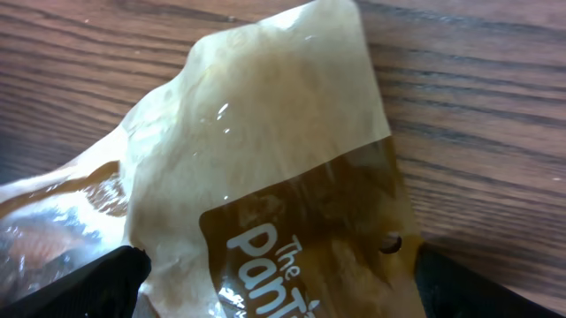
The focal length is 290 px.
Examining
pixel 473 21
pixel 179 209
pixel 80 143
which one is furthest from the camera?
pixel 80 143

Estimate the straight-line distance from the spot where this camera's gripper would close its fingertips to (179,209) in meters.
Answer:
0.039

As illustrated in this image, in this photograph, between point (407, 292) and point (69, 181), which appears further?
point (69, 181)

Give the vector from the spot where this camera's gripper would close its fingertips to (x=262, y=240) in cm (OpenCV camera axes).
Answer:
(-0.6, -0.7, 0.1)

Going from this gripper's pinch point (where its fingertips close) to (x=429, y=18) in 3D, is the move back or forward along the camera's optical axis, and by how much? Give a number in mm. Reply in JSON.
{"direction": "back", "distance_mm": 17}

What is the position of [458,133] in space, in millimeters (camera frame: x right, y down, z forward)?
(52, -7, 84)

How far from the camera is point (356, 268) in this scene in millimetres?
94

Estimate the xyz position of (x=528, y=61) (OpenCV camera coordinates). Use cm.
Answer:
(6.5, -2.6, 7.5)

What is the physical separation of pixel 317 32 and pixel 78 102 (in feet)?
0.327

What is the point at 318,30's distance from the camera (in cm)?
8.4

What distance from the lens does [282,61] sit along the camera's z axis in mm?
87

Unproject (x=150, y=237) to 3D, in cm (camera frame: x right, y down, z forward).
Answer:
(-4.7, 2.9, 10.3)

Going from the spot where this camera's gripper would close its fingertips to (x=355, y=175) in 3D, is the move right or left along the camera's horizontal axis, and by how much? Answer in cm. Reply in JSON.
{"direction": "right", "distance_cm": 2.4}

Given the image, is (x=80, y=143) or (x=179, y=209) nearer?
(x=179, y=209)

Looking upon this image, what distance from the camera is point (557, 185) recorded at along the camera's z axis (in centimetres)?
8.1

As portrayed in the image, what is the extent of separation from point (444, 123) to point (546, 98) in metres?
0.025

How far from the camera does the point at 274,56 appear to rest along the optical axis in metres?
0.087

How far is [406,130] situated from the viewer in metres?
0.087

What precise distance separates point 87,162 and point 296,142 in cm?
8.9

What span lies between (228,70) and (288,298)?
78 millimetres

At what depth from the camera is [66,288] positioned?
0.212 feet

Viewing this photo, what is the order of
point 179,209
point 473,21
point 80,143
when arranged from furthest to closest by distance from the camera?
point 80,143, point 179,209, point 473,21

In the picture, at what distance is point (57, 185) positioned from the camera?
12.2 centimetres

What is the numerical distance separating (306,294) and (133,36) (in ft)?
0.355

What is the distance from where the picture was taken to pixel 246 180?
0.095 meters

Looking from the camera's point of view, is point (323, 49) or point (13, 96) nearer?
point (323, 49)

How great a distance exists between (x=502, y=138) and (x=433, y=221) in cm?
3.2
